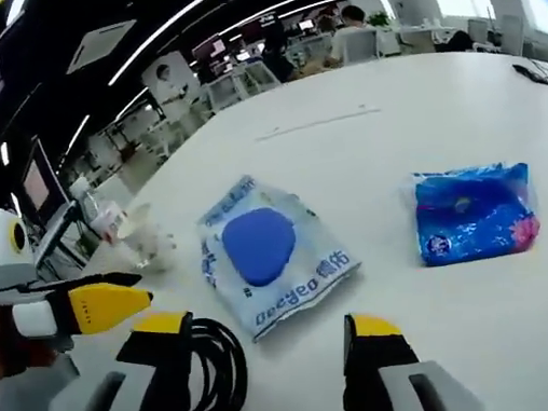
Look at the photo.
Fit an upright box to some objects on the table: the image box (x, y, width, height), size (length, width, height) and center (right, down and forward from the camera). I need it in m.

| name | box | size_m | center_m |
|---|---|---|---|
| white and blue package | [197, 176, 163, 165] | [0.206, 0.130, 0.021] | [-0.021, 0.040, 0.240] |

